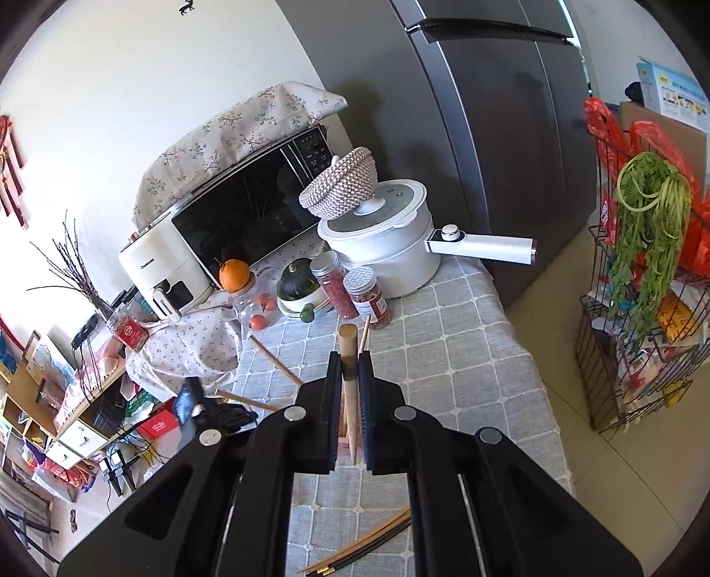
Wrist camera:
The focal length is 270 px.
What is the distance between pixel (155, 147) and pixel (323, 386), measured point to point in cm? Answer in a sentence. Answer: I get 104.6 cm.
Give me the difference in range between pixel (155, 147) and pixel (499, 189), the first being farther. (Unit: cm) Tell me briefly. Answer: Looks like 15.8 cm.
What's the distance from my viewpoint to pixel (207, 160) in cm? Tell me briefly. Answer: Depth: 52.1 cm.
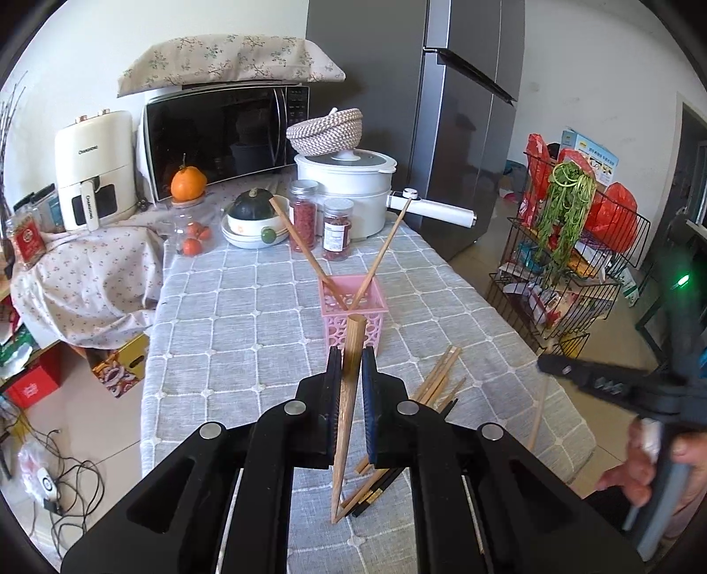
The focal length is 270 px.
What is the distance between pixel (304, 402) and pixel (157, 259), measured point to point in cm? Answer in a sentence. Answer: I get 66.2 cm.
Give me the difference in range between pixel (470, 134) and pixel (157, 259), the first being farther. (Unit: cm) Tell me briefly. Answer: Looks like 19.4 cm.
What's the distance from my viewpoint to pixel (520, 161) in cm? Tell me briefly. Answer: Depth: 218.6 cm.
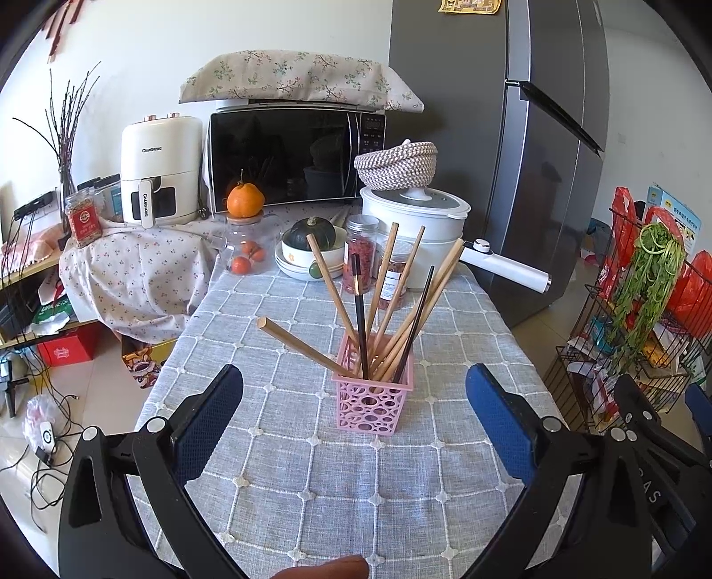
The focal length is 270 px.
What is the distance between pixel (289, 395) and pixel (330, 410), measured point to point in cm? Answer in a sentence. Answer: I get 5.8 cm.
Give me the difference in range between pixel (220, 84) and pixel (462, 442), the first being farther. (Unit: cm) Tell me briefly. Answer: Looks like 11.1 cm.
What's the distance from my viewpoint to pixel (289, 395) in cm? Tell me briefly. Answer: Depth: 33.3 cm.
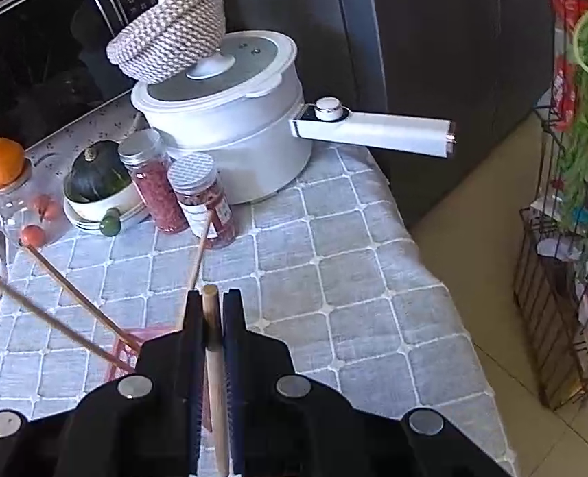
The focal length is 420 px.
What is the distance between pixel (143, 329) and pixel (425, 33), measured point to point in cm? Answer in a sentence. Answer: I get 61.4 cm.
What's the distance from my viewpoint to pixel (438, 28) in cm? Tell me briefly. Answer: Depth: 63.0 cm.
